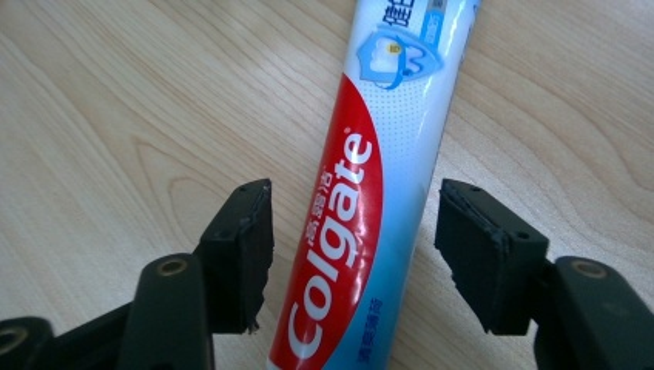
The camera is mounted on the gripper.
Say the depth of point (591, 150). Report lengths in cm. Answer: 13
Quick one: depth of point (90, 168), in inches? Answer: 6
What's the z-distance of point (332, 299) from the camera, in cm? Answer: 10
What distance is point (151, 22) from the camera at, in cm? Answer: 18
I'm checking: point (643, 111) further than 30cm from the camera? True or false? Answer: False.
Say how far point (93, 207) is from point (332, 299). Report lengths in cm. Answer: 13
